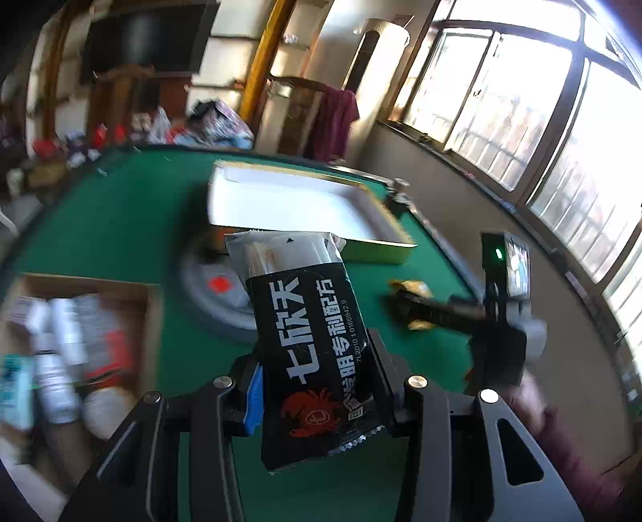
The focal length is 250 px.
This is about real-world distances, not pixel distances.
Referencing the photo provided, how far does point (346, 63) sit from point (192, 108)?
1340 millimetres

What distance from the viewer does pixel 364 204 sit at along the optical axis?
1.738ft

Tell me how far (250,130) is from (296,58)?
2.522ft

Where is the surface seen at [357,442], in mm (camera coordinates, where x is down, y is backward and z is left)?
(81, -95, -18)

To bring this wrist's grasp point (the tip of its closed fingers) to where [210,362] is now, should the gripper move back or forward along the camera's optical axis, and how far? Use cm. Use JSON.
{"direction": "forward", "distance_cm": 7.0}

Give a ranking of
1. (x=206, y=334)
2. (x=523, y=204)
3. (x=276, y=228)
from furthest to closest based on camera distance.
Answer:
(x=523, y=204)
(x=276, y=228)
(x=206, y=334)

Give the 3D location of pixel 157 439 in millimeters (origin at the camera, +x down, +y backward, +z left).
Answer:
(48, -46, 46)

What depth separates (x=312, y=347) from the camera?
10.0 centimetres

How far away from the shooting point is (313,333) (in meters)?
0.103

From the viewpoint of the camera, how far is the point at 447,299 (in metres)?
0.389

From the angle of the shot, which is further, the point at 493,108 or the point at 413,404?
the point at 493,108

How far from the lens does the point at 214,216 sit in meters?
0.298

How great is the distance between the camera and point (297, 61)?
1511mm

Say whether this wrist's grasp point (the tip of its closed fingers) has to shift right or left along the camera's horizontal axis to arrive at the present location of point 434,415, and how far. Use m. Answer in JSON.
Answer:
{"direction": "right", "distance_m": 0.033}

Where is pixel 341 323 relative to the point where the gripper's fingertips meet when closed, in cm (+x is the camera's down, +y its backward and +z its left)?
(-1.1, 2.4, -1.0)

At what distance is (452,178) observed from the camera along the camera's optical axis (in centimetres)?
120.9

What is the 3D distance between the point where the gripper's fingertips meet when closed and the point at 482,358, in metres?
0.154

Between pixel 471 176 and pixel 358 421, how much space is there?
57.10 inches

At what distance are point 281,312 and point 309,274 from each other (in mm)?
22

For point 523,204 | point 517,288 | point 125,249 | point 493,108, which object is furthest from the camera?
point 493,108

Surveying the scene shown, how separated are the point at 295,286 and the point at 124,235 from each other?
0.310m

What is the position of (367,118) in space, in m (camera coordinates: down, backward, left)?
(-1.225, -1.701, -0.387)

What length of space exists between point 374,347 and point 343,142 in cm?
128.5

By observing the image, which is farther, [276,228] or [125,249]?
[276,228]

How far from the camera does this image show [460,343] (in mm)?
319

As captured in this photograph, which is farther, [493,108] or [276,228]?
[493,108]

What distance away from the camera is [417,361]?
274mm
